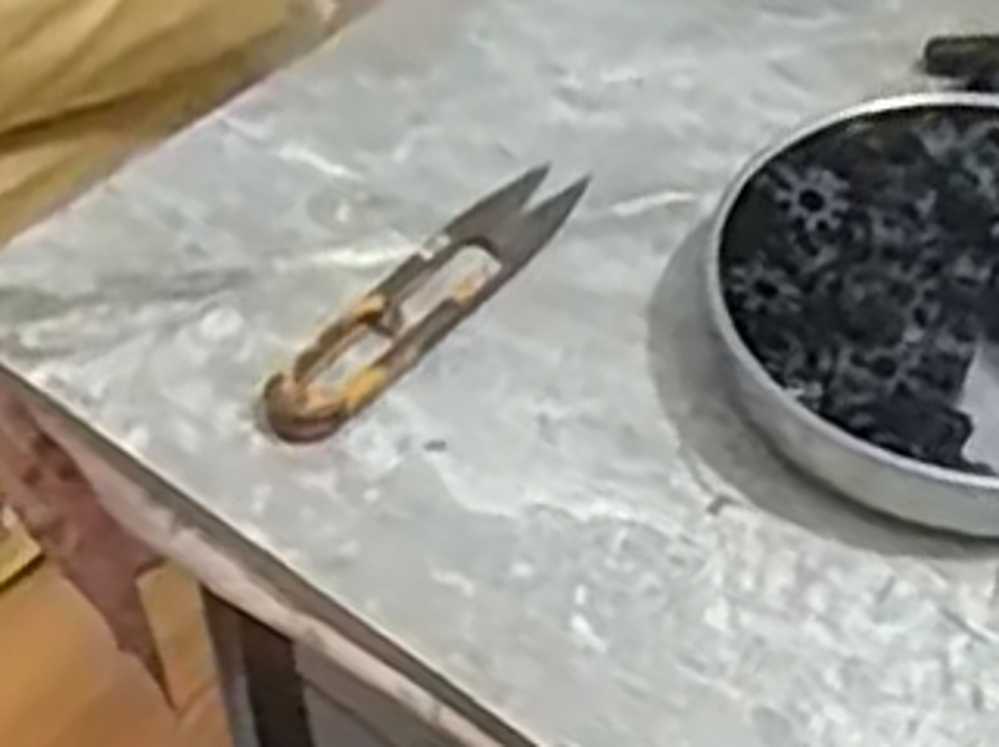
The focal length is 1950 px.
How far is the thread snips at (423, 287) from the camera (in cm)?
50.7
